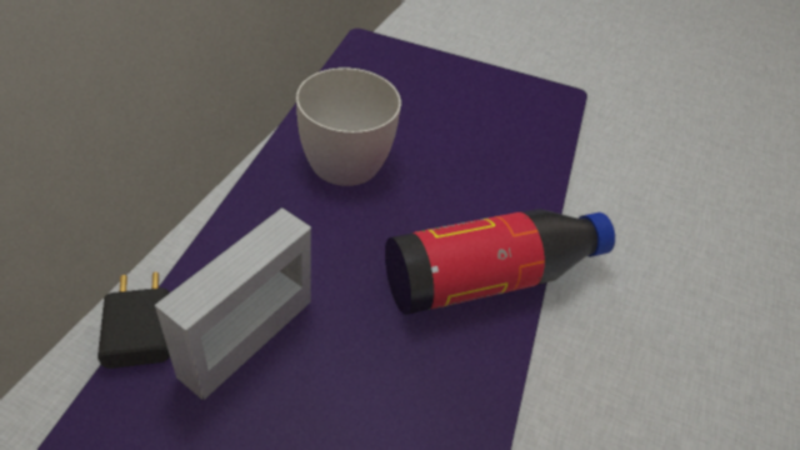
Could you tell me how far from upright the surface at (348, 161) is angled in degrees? 7
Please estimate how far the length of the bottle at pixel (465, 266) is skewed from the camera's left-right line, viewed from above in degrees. 19
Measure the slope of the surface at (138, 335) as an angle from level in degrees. 0
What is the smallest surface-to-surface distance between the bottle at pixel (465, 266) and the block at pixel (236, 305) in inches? 2.1
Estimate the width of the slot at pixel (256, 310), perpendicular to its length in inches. 1.3
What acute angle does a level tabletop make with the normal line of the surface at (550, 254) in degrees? 39
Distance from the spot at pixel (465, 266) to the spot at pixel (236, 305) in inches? 5.5
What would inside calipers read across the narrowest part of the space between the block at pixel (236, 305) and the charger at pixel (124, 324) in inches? 0.4
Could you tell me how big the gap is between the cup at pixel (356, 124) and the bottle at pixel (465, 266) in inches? 3.0
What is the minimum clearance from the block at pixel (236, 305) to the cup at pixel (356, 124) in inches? 3.5
